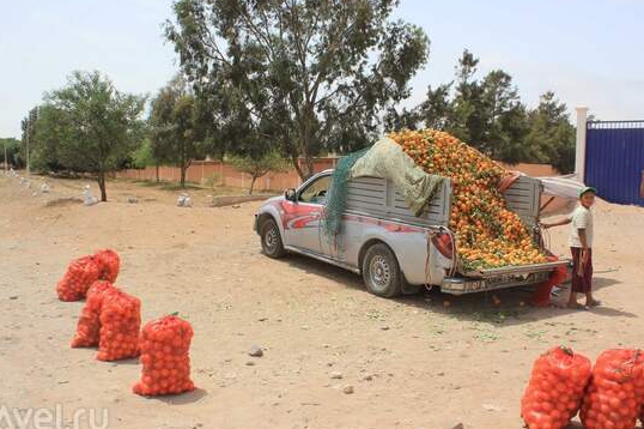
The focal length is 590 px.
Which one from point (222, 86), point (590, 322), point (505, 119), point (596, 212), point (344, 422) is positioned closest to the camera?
point (344, 422)

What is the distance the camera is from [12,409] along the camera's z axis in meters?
4.21

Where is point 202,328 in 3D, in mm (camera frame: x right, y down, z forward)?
(-1319, 1266, 6570)

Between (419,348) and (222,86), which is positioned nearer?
(419,348)

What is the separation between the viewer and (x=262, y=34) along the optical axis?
2500 cm

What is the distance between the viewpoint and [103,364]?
17.3 feet

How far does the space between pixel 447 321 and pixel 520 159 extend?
1420 inches

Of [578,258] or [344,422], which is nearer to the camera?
[344,422]

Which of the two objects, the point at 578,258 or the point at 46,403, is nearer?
the point at 46,403

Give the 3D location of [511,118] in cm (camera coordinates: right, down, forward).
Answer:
(1248, -634, 3922)

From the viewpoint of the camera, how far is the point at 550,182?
9.12 meters

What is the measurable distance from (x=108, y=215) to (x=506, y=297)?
11.7m

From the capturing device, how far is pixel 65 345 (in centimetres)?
584

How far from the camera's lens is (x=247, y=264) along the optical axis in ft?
33.5

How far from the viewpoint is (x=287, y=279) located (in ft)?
29.9

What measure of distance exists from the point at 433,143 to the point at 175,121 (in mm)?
35026

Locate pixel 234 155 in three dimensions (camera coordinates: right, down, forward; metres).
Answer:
(-3.88, -2.61, 26.16)

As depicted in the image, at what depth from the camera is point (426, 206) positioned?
7.50m

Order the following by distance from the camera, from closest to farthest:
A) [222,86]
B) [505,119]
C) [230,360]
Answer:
1. [230,360]
2. [222,86]
3. [505,119]

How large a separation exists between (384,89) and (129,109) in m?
10.6

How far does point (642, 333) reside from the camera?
21.0 feet

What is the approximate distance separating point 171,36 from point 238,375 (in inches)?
874

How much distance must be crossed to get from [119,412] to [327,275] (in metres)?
5.58
